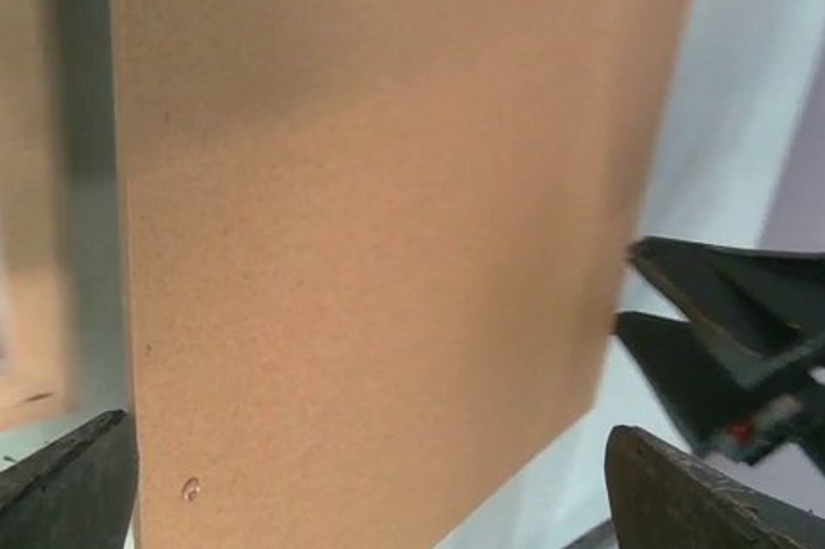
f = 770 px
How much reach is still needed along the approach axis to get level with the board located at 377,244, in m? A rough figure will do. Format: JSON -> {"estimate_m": 0.10}
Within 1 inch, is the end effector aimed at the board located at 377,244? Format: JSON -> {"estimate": false}
